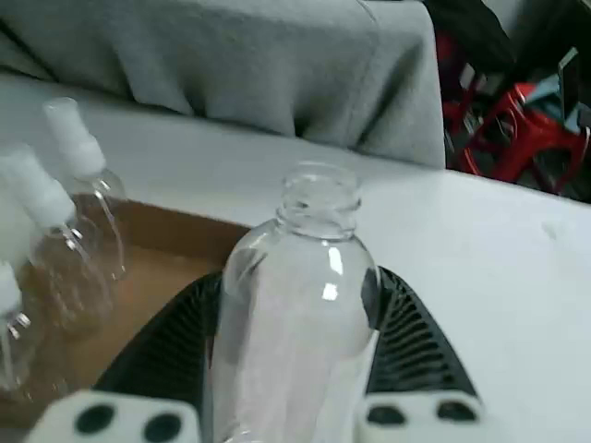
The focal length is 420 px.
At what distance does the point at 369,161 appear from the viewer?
50.5 centimetres

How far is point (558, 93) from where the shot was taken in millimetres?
1335

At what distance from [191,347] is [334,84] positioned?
345 mm

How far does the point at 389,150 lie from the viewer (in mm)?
482

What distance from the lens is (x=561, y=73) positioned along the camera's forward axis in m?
1.310

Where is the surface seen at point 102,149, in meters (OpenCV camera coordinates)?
(-0.207, -0.073, 0.427)

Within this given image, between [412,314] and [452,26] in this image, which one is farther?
[452,26]

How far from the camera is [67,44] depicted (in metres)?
0.387

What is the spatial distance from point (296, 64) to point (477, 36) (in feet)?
4.488

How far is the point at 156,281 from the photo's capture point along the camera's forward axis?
1.129 feet

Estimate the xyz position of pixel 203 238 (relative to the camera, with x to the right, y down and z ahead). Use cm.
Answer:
(-8.8, 1.4, 35.7)

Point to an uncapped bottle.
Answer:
(305,239)

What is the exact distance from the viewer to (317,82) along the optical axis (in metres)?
0.400

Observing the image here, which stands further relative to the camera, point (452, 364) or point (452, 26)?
point (452, 26)

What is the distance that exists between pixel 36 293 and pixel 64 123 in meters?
0.119

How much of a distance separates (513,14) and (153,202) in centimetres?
181.8

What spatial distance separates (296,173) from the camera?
18.27 inches
